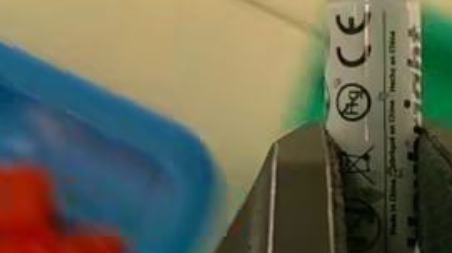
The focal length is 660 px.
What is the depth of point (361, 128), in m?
0.088
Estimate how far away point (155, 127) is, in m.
0.155
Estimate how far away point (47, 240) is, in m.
0.171
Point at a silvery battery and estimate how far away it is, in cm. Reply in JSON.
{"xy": [372, 62], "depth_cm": 8.9}
